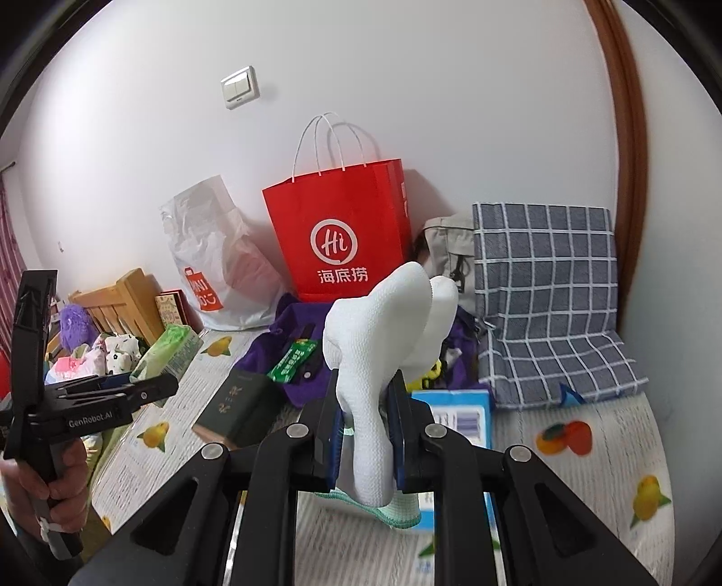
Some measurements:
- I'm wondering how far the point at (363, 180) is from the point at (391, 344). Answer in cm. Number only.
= 36.1
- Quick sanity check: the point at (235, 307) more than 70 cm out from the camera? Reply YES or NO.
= NO
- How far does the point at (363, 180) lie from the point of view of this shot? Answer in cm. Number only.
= 39.9
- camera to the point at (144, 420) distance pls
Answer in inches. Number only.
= 14.9
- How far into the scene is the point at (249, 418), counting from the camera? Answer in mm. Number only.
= 314
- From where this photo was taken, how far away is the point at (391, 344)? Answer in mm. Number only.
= 104
